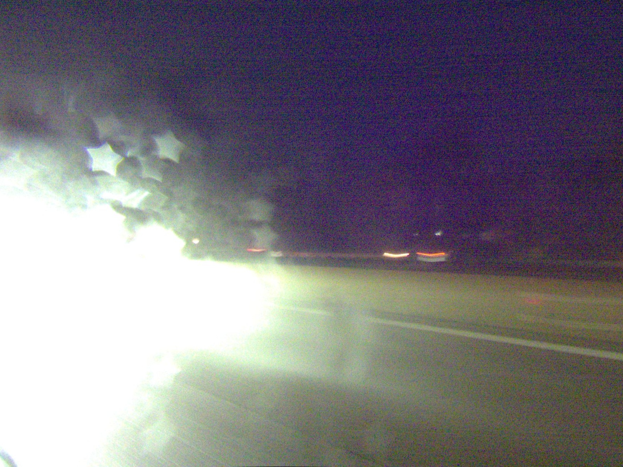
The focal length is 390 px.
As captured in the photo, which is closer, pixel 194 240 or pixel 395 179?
pixel 395 179

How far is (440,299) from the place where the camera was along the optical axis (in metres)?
7.08

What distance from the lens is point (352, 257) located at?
11.6m

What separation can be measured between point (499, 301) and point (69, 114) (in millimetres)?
6688

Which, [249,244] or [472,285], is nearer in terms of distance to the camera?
[472,285]

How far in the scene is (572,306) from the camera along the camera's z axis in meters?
5.92

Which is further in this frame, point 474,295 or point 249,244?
point 249,244

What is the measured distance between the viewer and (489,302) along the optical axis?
658 cm

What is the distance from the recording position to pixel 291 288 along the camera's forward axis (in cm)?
918

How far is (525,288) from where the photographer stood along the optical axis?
6.31 metres

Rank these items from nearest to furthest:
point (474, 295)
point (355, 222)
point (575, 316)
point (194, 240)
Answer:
point (575, 316) → point (474, 295) → point (355, 222) → point (194, 240)

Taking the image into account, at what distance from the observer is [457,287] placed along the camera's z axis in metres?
6.91

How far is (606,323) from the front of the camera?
222 inches

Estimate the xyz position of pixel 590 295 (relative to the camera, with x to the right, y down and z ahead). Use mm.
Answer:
(3954, 863, 5805)

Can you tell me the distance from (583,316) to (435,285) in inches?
84.0

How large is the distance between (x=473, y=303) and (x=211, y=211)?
5.50 meters

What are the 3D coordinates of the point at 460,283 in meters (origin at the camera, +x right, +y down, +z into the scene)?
(2.57, 0.85, 6.93)

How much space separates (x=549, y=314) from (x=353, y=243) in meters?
45.7

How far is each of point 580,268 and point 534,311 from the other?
2.95m

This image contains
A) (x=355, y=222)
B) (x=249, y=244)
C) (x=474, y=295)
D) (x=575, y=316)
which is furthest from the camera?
(x=355, y=222)

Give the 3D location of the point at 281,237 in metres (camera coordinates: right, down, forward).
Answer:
(-2.84, 0.38, 36.10)

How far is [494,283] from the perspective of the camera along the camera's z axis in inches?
259

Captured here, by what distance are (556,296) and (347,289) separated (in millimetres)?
3664
